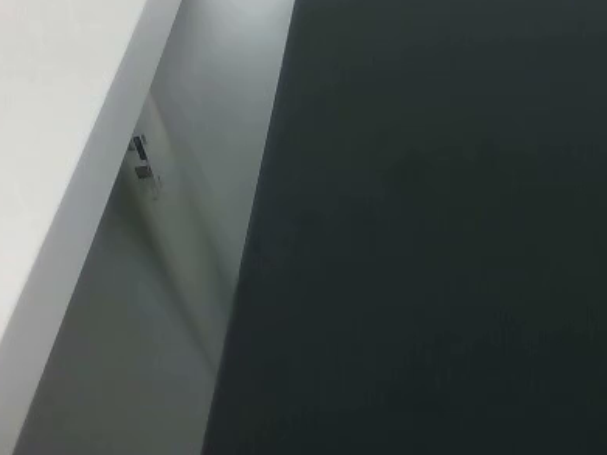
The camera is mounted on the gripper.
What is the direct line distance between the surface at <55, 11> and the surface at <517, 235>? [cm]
Approx. 26.6cm
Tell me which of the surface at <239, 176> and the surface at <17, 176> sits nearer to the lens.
The surface at <17, 176>
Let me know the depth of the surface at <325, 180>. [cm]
Approx. 39.2cm
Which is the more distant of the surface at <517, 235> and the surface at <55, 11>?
The surface at <55, 11>
